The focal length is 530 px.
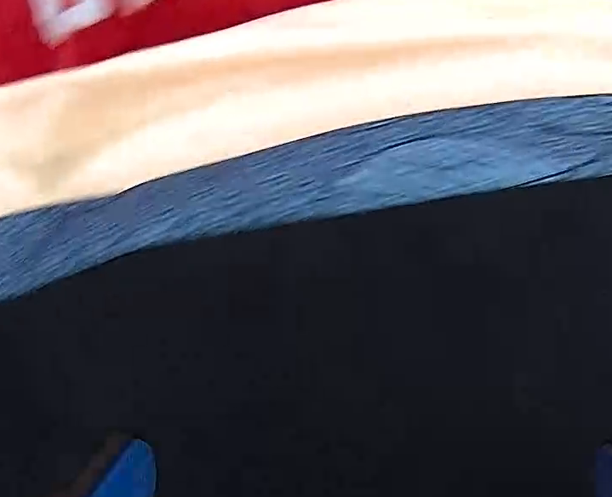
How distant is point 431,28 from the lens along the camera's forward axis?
27.2 cm

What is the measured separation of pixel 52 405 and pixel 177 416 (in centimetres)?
7.1

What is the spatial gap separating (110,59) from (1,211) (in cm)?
11.2

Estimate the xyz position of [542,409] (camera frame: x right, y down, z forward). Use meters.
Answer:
(0.098, 0.067, 0.197)

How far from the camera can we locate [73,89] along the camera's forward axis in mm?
285

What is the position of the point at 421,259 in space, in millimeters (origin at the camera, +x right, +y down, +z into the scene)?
(50, 5, 225)

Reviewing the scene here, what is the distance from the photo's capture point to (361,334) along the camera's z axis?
0.217 meters

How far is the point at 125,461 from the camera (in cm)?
10.6

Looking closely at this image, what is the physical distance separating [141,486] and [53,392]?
0.503 feet

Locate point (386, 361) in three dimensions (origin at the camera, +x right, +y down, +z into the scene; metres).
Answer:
(0.033, 0.046, 0.211)

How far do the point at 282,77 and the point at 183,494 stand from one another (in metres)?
0.215

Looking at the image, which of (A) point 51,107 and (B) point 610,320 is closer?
(B) point 610,320

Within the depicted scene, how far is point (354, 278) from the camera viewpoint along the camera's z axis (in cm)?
22.7

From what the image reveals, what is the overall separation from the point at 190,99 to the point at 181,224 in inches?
3.07

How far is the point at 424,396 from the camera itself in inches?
8.02

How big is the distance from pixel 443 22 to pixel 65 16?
0.211 m

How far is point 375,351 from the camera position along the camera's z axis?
0.213m

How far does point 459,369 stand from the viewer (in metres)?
0.206

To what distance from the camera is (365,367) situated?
0.212m
